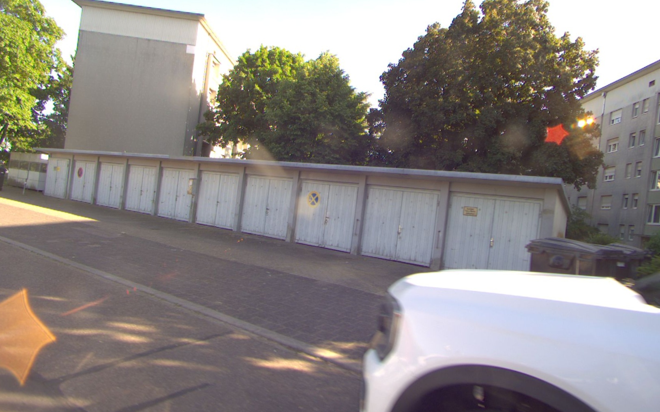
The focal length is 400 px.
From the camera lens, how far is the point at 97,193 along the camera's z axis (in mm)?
22881

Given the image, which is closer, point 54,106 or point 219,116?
point 219,116

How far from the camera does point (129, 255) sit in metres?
8.86

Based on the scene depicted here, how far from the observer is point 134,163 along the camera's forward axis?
20.9 meters

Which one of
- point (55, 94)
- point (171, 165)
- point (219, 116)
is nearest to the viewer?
point (171, 165)

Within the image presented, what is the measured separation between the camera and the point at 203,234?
14.9 m

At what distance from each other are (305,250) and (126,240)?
17.1 feet

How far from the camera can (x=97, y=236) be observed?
11.0m

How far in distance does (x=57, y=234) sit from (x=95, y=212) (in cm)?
930

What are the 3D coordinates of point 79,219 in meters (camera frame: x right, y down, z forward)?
(-8.68, 0.47, 14.33)

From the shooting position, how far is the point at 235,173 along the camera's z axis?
16.9 m

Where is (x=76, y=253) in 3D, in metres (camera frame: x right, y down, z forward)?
(-5.27, 0.95, 8.59)

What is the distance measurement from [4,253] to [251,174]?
932 centimetres

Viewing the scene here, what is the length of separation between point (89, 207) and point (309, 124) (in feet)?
44.9

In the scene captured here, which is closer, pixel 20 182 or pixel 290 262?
pixel 290 262

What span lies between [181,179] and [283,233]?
6.59 meters

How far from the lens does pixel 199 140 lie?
3933 cm

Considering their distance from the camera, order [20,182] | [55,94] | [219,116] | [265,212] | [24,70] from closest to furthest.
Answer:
[265,212], [24,70], [20,182], [219,116], [55,94]

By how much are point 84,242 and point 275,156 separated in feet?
59.5

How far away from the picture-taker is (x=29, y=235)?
10.0 metres

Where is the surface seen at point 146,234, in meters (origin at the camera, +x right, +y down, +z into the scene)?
(-5.70, 0.85, 12.73)

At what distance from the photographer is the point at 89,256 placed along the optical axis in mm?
8419

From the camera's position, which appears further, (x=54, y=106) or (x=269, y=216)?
(x=54, y=106)
